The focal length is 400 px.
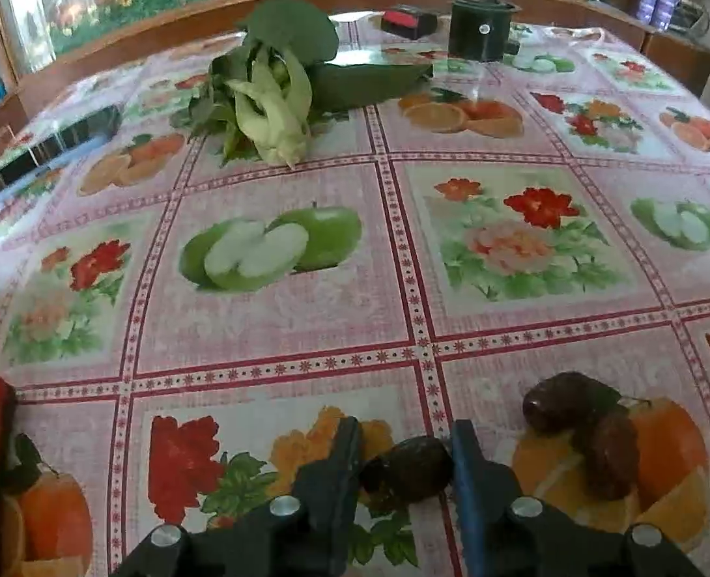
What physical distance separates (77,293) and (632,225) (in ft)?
0.970

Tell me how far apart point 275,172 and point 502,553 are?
0.204m

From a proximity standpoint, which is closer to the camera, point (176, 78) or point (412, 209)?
point (412, 209)

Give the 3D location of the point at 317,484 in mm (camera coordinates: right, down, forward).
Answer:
(-10, 45, 86)

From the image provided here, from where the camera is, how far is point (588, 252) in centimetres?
16.5

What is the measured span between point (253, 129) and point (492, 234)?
13.8cm

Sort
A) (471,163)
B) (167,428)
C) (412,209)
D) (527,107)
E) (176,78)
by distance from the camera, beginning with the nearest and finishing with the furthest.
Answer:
(167,428)
(412,209)
(471,163)
(527,107)
(176,78)

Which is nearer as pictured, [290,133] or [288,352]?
[288,352]

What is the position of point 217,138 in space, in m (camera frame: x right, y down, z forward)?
(-0.094, -0.102, 0.248)

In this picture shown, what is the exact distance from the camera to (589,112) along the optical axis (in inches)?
10.29

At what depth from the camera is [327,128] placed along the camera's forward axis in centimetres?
23.9

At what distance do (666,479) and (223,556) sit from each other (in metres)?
0.143

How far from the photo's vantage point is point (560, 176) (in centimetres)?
20.3

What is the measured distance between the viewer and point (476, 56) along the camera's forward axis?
1.071ft

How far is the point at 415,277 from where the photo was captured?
16.0 centimetres

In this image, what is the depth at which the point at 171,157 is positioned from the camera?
241mm

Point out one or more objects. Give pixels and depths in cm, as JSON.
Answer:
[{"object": "black pot", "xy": [484, 30], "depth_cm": 30.3}, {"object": "tablecloth", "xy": [540, 342], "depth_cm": 13.8}]

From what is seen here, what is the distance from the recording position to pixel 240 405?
0.431 feet
